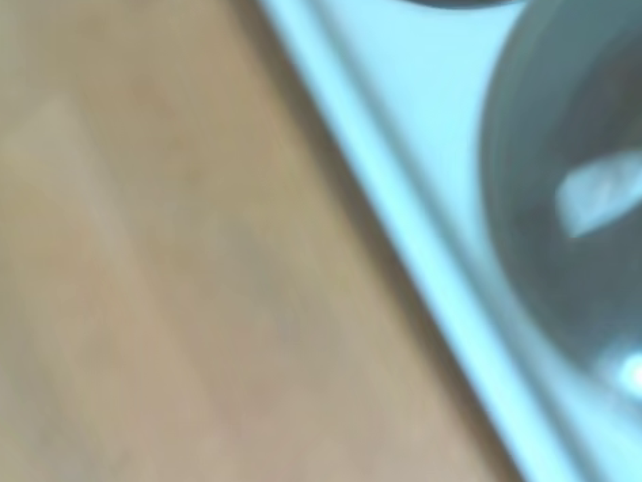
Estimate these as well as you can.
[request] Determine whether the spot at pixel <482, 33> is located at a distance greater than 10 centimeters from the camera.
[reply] yes
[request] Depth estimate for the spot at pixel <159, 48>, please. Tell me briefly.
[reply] Roughly 39.2 centimeters from the viewpoint.
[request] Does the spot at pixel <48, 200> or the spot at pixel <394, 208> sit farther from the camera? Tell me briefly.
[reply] It's the spot at pixel <48, 200>.
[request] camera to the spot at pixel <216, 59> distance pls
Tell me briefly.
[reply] The depth is 38.1 centimeters.
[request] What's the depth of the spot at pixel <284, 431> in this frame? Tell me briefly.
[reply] Roughly 36.1 centimeters.
